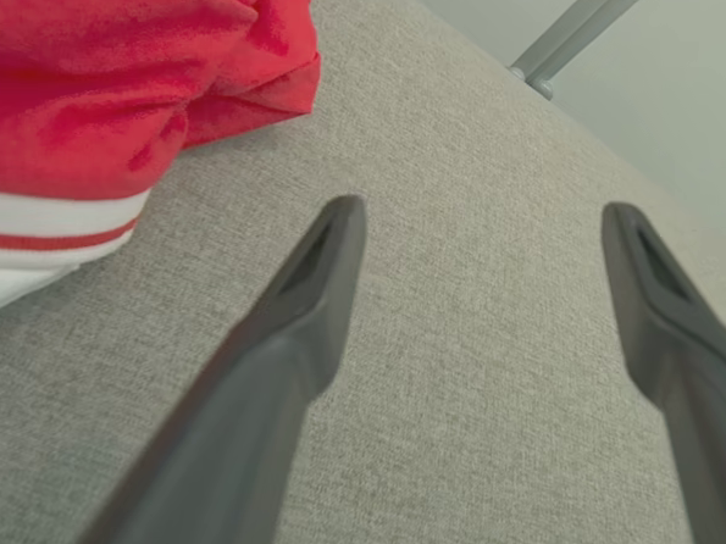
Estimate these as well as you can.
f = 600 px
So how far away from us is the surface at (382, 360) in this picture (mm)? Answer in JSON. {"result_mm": 214}
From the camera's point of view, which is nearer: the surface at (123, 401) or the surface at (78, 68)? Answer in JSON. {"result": "surface at (78, 68)"}
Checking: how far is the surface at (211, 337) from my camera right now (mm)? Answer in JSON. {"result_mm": 187}
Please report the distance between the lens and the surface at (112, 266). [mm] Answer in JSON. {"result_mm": 181}
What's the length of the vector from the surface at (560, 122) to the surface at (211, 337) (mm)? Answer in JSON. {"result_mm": 314}
